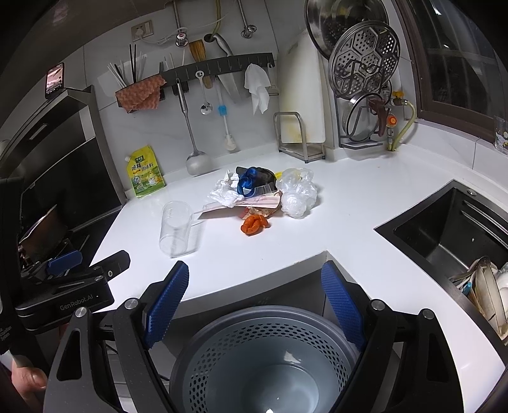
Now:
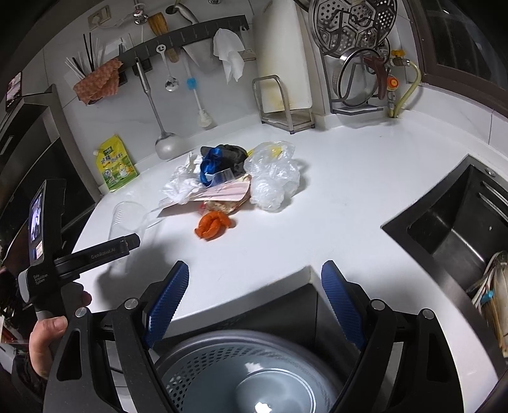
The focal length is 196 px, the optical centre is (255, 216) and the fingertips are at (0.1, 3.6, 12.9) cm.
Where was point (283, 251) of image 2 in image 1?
[307, 242]
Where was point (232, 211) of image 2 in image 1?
[266, 217]
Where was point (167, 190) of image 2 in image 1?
[215, 196]
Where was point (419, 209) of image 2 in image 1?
[404, 218]
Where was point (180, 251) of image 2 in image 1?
[225, 243]
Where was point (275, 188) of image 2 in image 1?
[300, 200]
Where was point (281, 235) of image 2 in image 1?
[305, 233]
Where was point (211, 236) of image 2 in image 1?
[253, 232]
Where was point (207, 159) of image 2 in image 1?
[245, 176]
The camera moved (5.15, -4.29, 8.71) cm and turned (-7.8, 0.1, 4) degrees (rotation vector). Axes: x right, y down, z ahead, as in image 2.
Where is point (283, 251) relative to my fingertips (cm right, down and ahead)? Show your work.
In image 1: (307, 242)
Lens distortion: small
With the camera's turn undone = (307, 242) rotated by (7.8, -0.1, -4) degrees = (307, 212)
Shift in y = 212 - 251 = -39 px
Pixels from centre = 212 - 216 = -4 px
Depth = (focal length × move down - pixels from centre × move ahead) / shift = (196 × (-4.29) - (-4) × 8.71) / (-39) = (-840.84 - (-34.84)) / (-39) = -806 / (-39) = 20.7 cm
Right of the camera ≈ 3.1 cm
Down from the camera ≈ 3.8 cm
From the fingertips = (right, down, depth) - fingertips = (3.1, 3.8, 20.7) - (0.1, 3.6, 12.9) = (3.0, 0.2, 7.8) cm
Between the fingers? no
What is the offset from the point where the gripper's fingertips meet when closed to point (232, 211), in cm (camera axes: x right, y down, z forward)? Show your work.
In image 1: (266, 217)
Lens distortion: small
With the camera's turn undone = (266, 217) rotated by (7.8, -0.1, -4) degrees = (265, 189)
Shift in x = 265 - 232 = 33 px
Pixels from centre = 265 - 255 = 10 px
Depth = (focal length × move right - pixels from centre × move ahead) / shift = (196 × 5.15 - 10 × 8.71) / 33 = (1009.4 - 87.1) / 33 = 922.3 / 33 = 27.9 cm
Right of the camera = (x - centre x) × depth / focal length = (232 - 255) × 27.9 / 196 = -3.3 cm
Down from the camera = (y - centre y) × depth / focal length = (211 - 216) × 27.9 / 196 = -0.7 cm
From the fingertips = (right, down, depth) - fingertips = (-3.3, -0.7, 27.9) - (0.1, 3.6, 12.9) = (-3.4, -4.3, 15.0) cm
Between the fingers? no
